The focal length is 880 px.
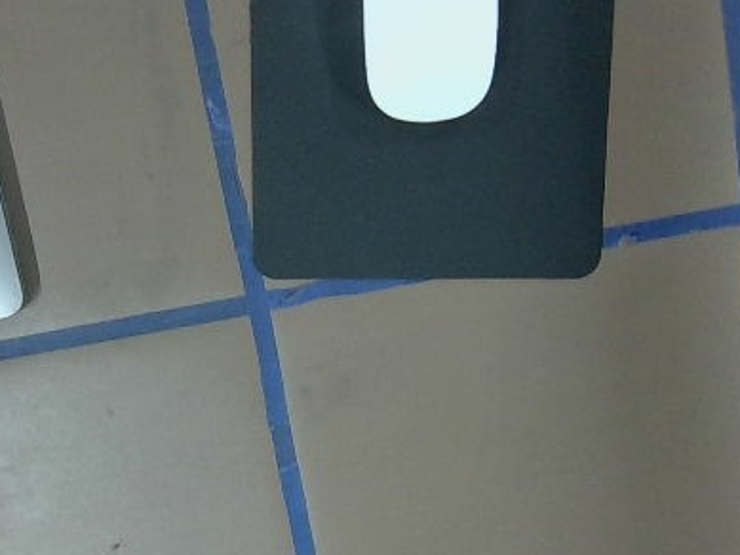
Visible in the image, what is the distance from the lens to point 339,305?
1.403 ft

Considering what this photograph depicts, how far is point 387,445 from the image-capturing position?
0.44 metres

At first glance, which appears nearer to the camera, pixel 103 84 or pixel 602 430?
pixel 103 84

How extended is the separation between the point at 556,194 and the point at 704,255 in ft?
0.26

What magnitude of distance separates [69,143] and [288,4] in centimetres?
11.9

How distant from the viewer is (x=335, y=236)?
0.42 metres

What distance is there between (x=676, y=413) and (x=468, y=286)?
0.12 metres

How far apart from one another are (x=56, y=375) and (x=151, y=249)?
0.257ft

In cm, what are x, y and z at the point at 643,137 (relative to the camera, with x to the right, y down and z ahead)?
(12.7, -6.5, 42.9)

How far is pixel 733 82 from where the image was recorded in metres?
0.43

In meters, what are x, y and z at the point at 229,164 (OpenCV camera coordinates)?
(-0.066, -0.053, 0.416)

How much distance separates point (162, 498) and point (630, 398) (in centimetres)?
23.7

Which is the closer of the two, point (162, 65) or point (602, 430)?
point (162, 65)

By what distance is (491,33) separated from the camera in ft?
1.32

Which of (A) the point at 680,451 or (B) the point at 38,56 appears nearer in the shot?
(B) the point at 38,56

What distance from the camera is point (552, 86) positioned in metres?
0.42

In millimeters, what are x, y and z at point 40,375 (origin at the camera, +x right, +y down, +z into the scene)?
(-161, 48, 421)

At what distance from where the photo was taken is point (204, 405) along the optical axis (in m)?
0.43

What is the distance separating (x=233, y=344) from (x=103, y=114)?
0.406 feet

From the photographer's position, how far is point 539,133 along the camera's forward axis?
424 mm

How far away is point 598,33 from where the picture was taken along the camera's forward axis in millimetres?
421
